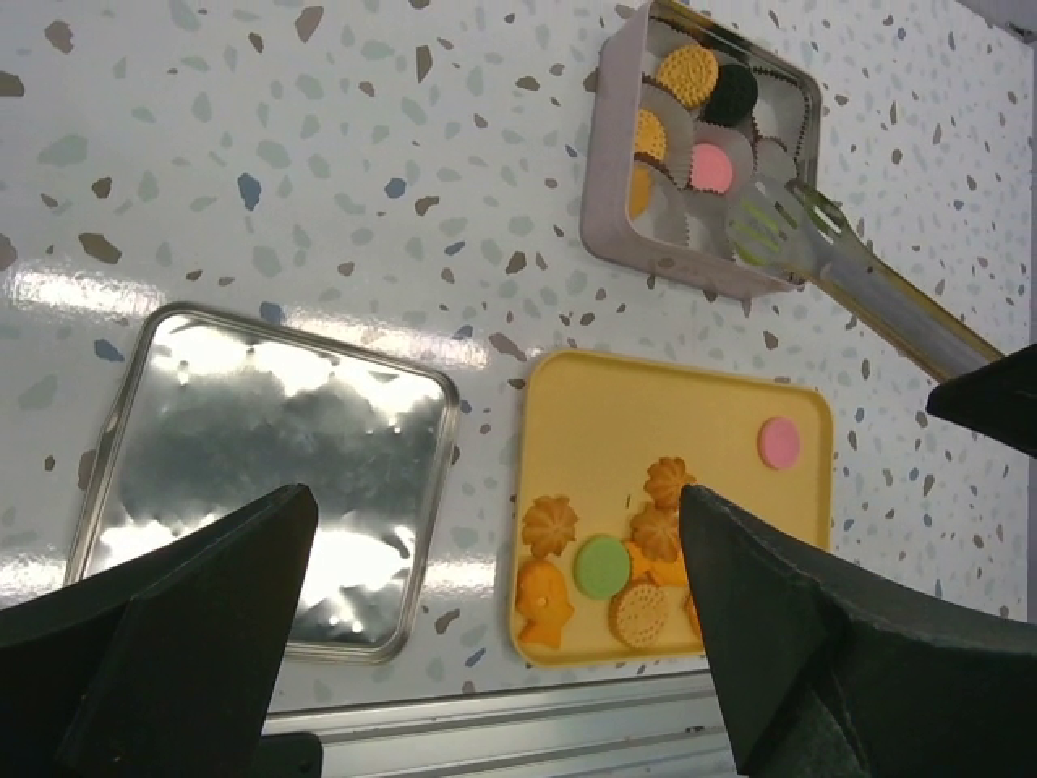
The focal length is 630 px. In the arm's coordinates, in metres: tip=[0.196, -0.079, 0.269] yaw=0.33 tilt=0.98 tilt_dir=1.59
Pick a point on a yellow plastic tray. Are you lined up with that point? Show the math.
Yellow plastic tray: at (606, 414)
Going straight down, the gripper lands at: (331, 459)
Offset right in the image: about 0.197 m
Offset up in the image: about 0.032 m
Image right, in the arm's axes = (cos(yaw), sin(yaw)) = (cos(0.33), sin(0.33)) = (0.946, 0.324)
Image up, in the arm's axes = (-sin(yaw), cos(yaw)) = (-0.324, 0.946)
Move = offset right * image right + offset up * image up = 0.197 * (0.946, 0.324) + 0.032 * (-0.324, 0.946) = (0.176, 0.094) m
Goal = tip + move = (0.196, -0.079) + (0.176, 0.094) = (0.372, 0.015) m
Distance to move = sqrt(0.176^2 + 0.094^2) = 0.200 m
Lined up (within 0.02 m)? 0.200 >= 0.02, so no
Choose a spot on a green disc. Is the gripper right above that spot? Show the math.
Green disc: at (603, 559)
Going straight down, the gripper lands at: (331, 459)
Offset right in the image: about 0.190 m
Offset up in the image: about -0.074 m
Image right, in the arm's axes = (cos(yaw), sin(yaw)) = (cos(0.33), sin(0.33)) = (0.946, 0.324)
Image up, in the arm's axes = (-sin(yaw), cos(yaw)) = (-0.324, 0.946)
Move = offset right * image right + offset up * image up = 0.190 * (0.946, 0.324) + (-0.074) * (-0.324, 0.946) = (0.204, -0.008) m
Goal = tip + move = (0.196, -0.079) + (0.204, -0.008) = (0.400, -0.087) m
Distance to move = sqrt(0.204^2 + (-0.008)^2) = 0.204 m
Lined up (within 0.02 m)? 0.204 >= 0.02, so no
